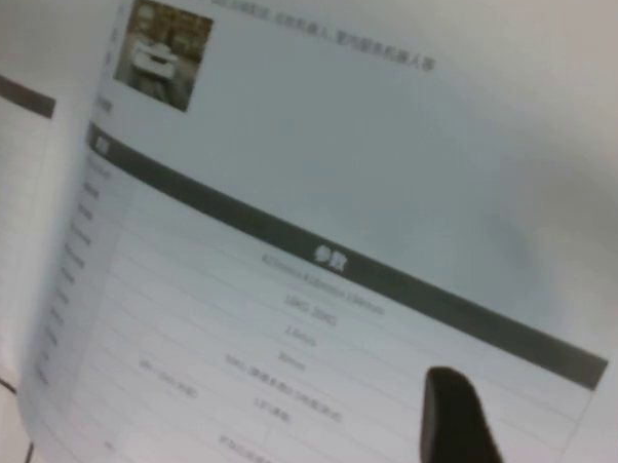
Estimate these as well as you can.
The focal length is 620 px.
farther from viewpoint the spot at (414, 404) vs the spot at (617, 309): The spot at (414, 404).
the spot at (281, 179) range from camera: 0.180 meters.
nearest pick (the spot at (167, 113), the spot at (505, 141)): The spot at (505, 141).
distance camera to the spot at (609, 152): 0.142 meters.
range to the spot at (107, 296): 0.214 meters.
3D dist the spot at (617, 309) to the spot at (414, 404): 0.054 meters.
